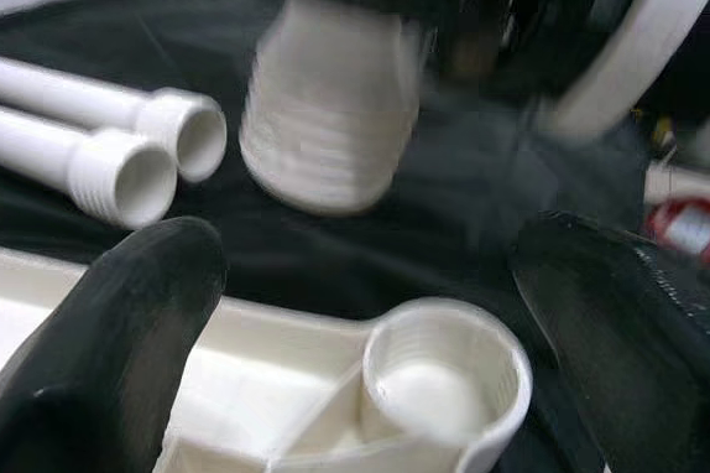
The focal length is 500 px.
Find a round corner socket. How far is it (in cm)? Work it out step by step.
Pixel: (120, 172)
Edge pixels: (71, 160), (173, 194)
Apparent size = sqrt((173 - 71)^2 + (194 - 160)^2) = 108 px
Actual size: about 4.9 cm
Distance = focal length * actual size / apparent size = 500 * 4.9 / 108 = 22.7 cm
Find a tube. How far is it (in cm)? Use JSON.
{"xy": [184, 120], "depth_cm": 26.1}
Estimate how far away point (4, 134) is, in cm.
25.8
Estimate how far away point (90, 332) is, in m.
0.06
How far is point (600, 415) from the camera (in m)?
0.07
